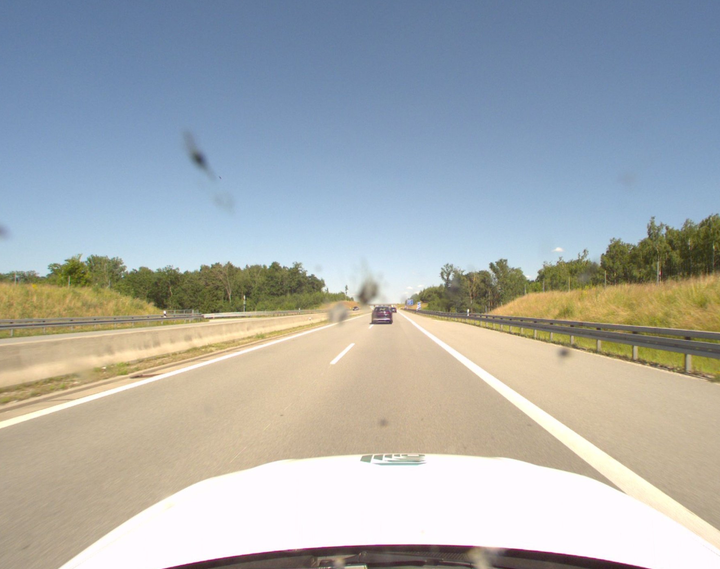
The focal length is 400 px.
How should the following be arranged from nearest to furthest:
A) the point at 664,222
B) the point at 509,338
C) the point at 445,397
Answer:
1. the point at 445,397
2. the point at 509,338
3. the point at 664,222

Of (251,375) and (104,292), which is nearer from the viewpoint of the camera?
(251,375)

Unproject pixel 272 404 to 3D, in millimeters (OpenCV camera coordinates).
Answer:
(-1355, 1895, 6326)

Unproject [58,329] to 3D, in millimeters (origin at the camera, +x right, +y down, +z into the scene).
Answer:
(-20678, 3170, 28799)

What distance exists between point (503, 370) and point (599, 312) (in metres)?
13.0

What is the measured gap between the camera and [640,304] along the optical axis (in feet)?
54.5

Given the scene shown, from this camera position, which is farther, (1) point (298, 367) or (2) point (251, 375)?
(1) point (298, 367)

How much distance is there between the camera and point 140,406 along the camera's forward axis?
6.43 m

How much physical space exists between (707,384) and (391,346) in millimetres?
10072

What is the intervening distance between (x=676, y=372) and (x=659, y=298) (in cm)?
957

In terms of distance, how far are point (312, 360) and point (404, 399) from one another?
5.70 m

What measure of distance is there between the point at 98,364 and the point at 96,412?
14.1ft

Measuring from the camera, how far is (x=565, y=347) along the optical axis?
44.7ft

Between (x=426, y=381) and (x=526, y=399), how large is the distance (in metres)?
2.19

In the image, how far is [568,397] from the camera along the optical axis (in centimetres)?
615

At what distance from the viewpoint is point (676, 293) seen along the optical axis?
15251 millimetres

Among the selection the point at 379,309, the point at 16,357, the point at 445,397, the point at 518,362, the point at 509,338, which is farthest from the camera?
the point at 379,309

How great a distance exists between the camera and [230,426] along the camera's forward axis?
5.25m

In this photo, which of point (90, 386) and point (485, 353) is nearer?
point (90, 386)

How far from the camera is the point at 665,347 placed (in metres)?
9.01

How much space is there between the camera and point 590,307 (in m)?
20.2

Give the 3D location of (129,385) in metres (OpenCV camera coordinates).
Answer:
(-4.61, 2.03, 8.27)

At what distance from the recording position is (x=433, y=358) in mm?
11446
